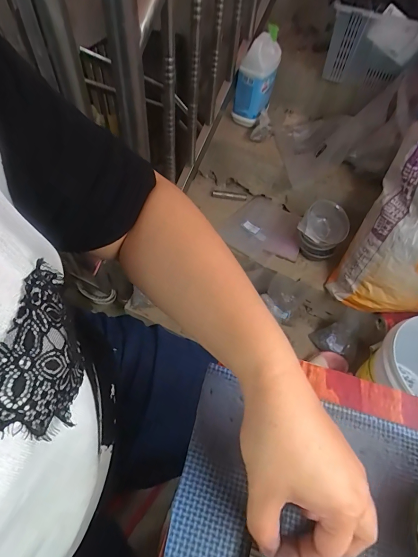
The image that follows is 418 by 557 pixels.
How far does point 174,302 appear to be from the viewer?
292 millimetres

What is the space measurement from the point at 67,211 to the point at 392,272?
2.570 ft

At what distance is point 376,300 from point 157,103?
2.389 feet

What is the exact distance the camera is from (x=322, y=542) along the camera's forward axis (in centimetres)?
19.9

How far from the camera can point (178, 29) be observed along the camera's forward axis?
781 millimetres

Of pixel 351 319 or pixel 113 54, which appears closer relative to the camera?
pixel 113 54

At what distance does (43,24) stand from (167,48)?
0.25 metres

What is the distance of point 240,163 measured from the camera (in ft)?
3.75

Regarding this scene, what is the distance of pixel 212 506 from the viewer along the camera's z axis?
0.24 meters

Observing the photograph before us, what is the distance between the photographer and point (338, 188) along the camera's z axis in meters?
1.03

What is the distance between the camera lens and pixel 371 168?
3.153 feet

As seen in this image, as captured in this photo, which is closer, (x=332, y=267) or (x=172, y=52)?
(x=172, y=52)

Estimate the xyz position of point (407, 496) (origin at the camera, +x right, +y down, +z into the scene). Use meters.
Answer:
(0.156, 0.172, 0.259)

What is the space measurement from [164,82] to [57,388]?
703 millimetres

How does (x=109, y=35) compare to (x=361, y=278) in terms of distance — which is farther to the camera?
(x=361, y=278)

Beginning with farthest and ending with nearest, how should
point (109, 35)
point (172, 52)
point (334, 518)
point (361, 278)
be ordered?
1. point (361, 278)
2. point (172, 52)
3. point (109, 35)
4. point (334, 518)

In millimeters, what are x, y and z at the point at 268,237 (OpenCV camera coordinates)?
(199, -137, 1104)

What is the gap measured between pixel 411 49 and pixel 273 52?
45.3 cm

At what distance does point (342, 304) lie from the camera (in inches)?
37.77

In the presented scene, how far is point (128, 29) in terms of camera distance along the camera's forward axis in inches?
20.15

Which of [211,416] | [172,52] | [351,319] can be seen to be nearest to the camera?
[211,416]

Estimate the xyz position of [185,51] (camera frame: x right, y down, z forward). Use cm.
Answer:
(-5.7, -55.2, 80.1)

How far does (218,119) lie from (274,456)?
116.9cm
